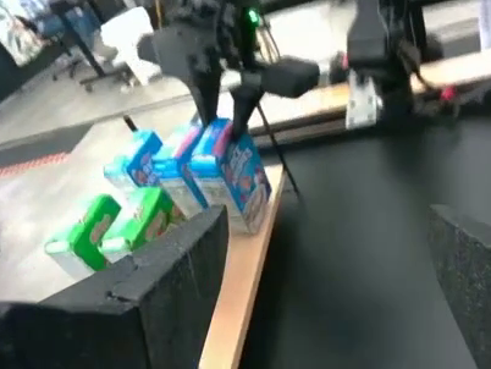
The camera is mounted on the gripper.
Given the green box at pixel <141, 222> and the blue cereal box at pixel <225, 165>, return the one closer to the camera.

The green box

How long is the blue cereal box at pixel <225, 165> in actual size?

~5.5 in

